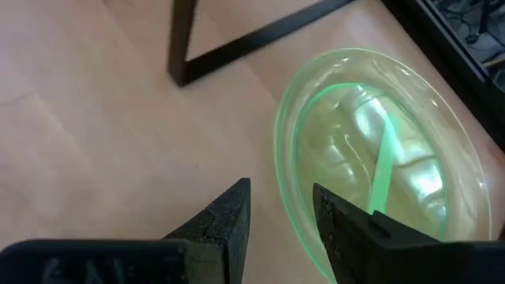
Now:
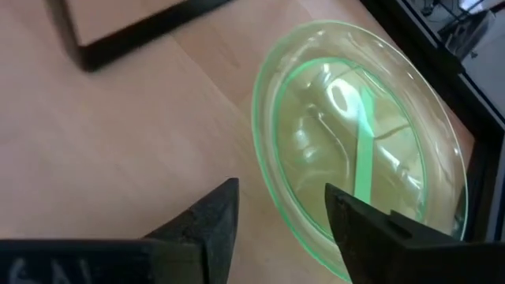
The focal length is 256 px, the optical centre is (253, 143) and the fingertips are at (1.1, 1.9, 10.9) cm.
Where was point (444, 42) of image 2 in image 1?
[492, 77]
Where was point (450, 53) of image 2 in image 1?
[497, 88]
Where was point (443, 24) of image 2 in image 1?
[489, 53]
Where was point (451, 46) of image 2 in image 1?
[499, 82]
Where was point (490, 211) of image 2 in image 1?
out of view
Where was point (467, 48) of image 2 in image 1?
out of view
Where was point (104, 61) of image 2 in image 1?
[195, 77]
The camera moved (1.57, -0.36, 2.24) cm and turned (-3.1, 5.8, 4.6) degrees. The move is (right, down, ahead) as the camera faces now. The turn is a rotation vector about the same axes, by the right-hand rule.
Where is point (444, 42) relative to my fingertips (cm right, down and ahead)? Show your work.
Same point in image 1: (492, 77)
Lens distortion: small
Without the rotation = (492, 77) rotated by (3.1, -5.8, -4.6) degrees = (445, 51)
Parallax in y = 51 - 42 = 9 px, too small to triangulate
Estimated depth ≈ 18.6 cm
Right of the camera ≈ 14.1 cm
Down from the camera ≈ -7.5 cm
Offset = (right, down, depth) - fingertips = (14.1, -7.5, 18.6) - (1.1, 1.9, 10.9) = (13.0, -9.4, 7.7) cm
Between the fingers? no
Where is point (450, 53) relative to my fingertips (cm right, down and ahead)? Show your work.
Same point in image 1: (497, 88)
Lens distortion: small
Without the rotation = (497, 88) rotated by (3.1, -5.8, -4.6) degrees = (450, 61)
Parallax in y = 61 - 53 = 8 px, too small to triangulate
Estimated depth ≈ 18.4 cm
Right of the camera ≈ 14.3 cm
Down from the camera ≈ -6.6 cm
Offset = (right, down, depth) - fingertips = (14.3, -6.6, 18.4) - (1.1, 1.9, 10.9) = (13.2, -8.5, 7.5) cm
Between the fingers? no
